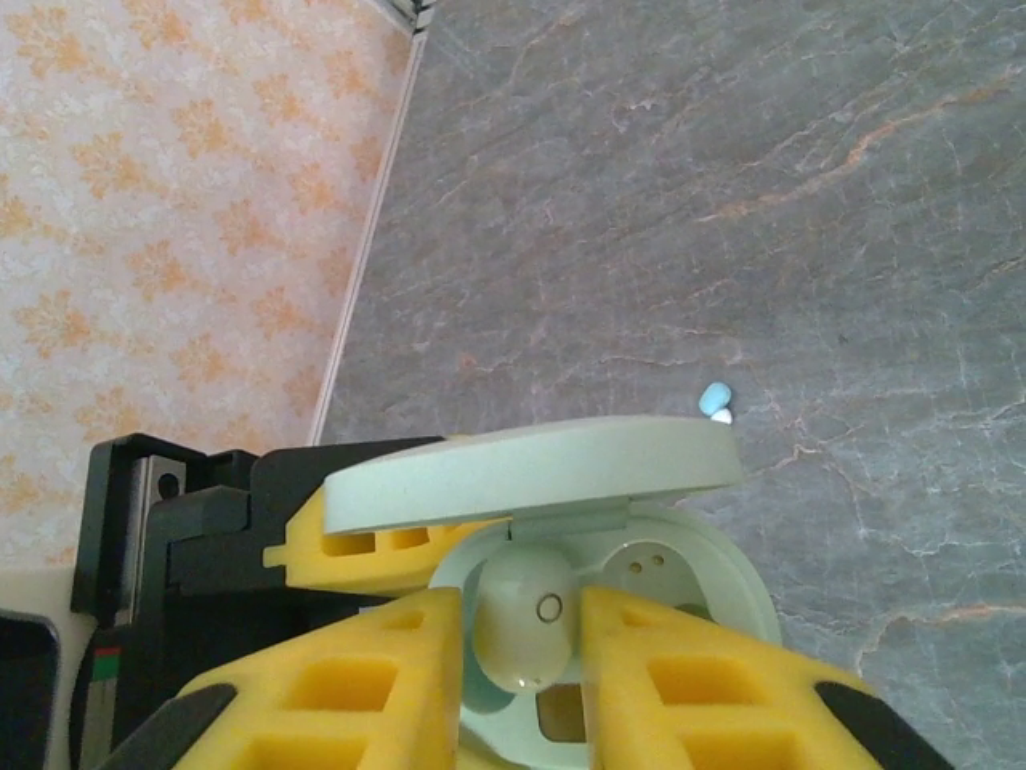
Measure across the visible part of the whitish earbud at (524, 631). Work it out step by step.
True size ≈ 2.1 cm
Endpoints: (520, 692), (531, 544)
Size in pixels = √((531 − 520)² + (692 − 544)²) = 148 px
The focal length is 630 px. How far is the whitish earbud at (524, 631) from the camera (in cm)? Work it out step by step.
Depth = focal length × true size / size in pixels = 630 × 2.1 / 148 = 8.9 cm
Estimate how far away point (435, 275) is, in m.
0.57
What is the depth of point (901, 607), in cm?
30.7
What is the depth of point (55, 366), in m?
0.52
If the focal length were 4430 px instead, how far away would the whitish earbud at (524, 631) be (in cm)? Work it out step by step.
Depth = focal length × true size / size in pixels = 4430 × 2.1 / 148 = 62.9 cm
